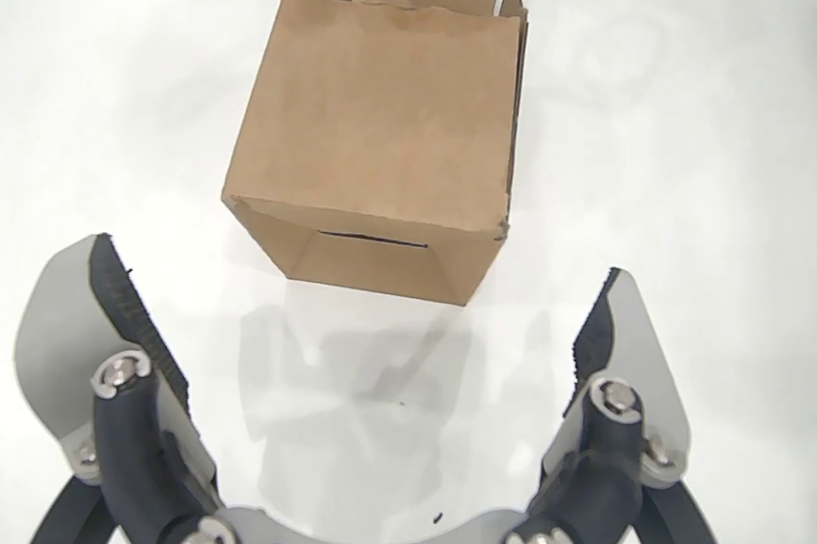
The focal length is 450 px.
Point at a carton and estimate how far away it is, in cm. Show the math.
Location: (371, 160)
Edge pixels: (245, 113), (514, 139)
Span in the image = √((514 - 245)² + (139 - 113)²) = 270 px
Actual span ≈ 8.0 cm
Depth = focal length × actual span / span in the image = 450 × 8.0 / 270 = 13.3 cm
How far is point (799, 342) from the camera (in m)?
0.185
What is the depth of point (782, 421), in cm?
17.5
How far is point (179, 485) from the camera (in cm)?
7.1
